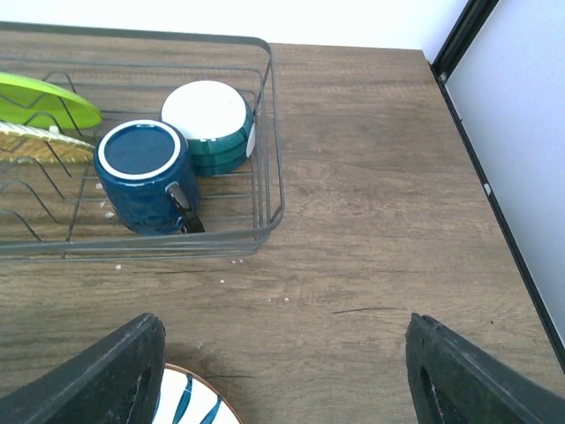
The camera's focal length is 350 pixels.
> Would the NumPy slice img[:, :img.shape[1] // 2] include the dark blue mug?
yes
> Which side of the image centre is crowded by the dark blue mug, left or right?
left
